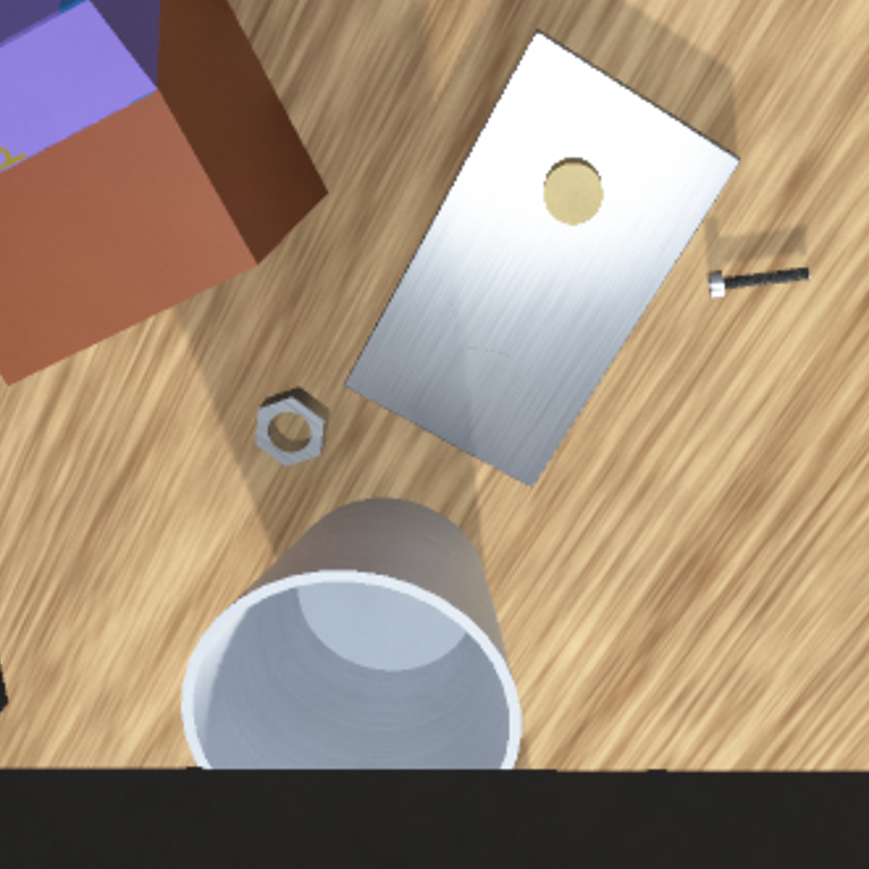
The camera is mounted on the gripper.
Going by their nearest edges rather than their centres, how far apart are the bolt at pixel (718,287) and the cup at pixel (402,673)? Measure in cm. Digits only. 10.3
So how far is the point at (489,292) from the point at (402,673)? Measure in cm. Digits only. 13.1
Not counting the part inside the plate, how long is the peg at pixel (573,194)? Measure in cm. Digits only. 1.2
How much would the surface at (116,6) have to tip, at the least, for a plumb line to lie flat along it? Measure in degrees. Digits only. 0
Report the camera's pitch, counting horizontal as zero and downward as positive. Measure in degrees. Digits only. 69
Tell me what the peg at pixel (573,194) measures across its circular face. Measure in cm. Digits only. 1.6
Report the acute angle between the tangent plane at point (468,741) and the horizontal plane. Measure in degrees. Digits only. 79
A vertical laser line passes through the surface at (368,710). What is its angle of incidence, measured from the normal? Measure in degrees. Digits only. 80
